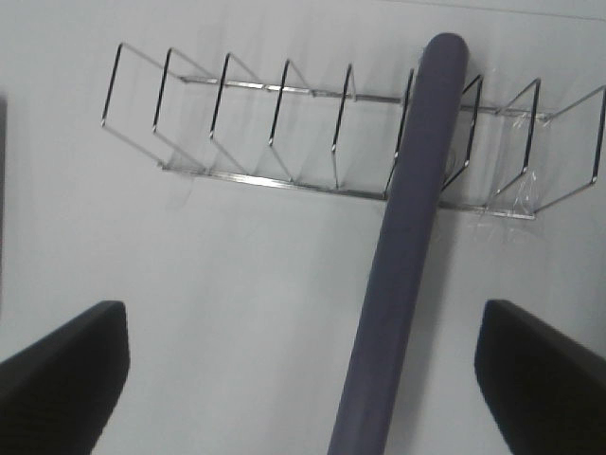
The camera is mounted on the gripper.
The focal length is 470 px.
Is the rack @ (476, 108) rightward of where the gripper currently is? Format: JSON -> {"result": true}
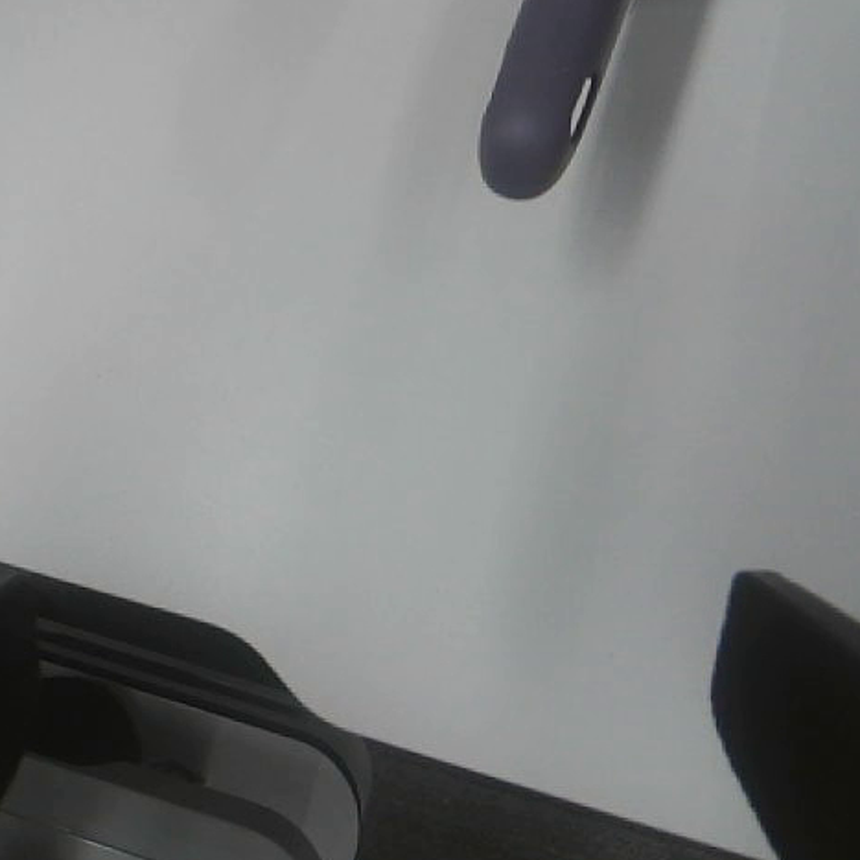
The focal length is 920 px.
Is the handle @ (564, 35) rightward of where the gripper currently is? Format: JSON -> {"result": true}
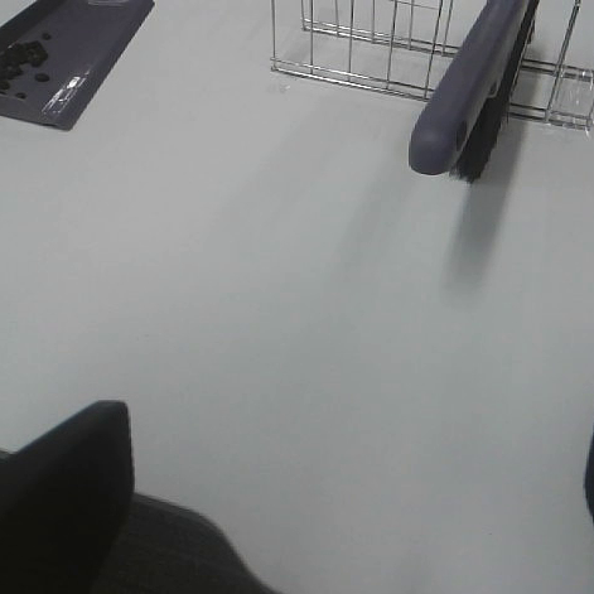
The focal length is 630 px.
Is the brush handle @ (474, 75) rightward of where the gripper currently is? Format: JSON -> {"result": true}
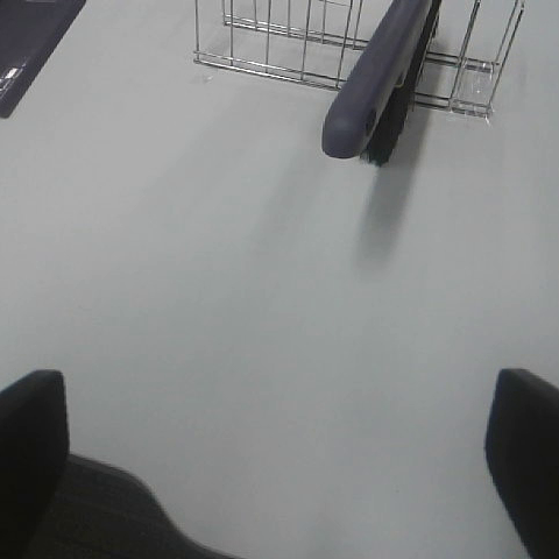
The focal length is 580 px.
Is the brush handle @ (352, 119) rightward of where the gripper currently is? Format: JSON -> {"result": true}
